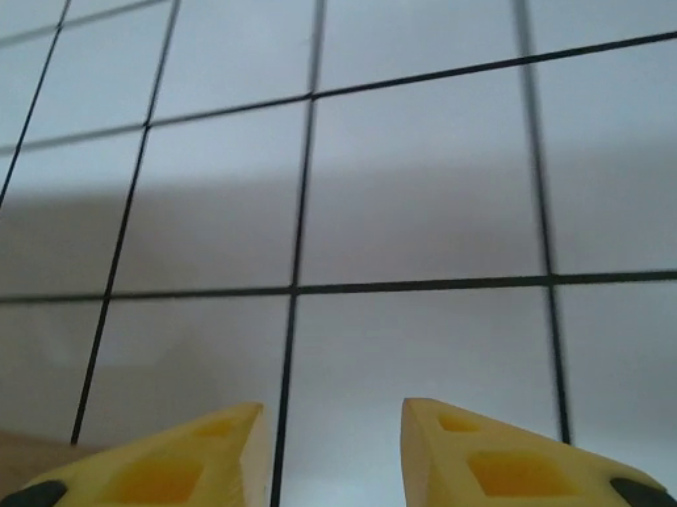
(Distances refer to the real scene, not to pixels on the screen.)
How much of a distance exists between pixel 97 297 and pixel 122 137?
3.75 inches

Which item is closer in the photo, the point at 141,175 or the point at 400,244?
the point at 400,244

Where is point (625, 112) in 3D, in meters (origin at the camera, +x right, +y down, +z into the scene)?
(0.111, -0.055, 0.202)

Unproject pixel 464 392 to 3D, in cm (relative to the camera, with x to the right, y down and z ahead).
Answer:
(4.4, 4.8, 18.4)

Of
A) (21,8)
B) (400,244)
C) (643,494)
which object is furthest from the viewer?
(21,8)

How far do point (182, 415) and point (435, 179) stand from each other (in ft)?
0.473

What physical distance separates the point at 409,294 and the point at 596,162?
8.7 centimetres

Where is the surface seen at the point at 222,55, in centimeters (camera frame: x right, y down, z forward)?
(-6.5, -11.2, 28.7)

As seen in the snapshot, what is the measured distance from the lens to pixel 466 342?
0.190m

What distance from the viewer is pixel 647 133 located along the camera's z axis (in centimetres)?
19.6

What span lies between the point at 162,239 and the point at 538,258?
0.171 meters

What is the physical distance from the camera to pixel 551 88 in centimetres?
21.6

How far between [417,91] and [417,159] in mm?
36

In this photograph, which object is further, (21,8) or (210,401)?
(21,8)

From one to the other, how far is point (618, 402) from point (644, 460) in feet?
0.057

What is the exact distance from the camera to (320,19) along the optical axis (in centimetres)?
27.3

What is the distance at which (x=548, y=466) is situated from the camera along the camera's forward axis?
0.226ft

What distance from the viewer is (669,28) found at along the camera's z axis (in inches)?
8.20

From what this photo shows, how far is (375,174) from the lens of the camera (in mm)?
228

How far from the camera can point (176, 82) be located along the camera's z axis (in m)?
0.291

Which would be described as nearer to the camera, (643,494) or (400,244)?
(643,494)

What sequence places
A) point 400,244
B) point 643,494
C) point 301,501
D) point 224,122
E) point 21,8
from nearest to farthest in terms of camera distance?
1. point 643,494
2. point 301,501
3. point 400,244
4. point 224,122
5. point 21,8

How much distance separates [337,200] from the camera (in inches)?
9.01
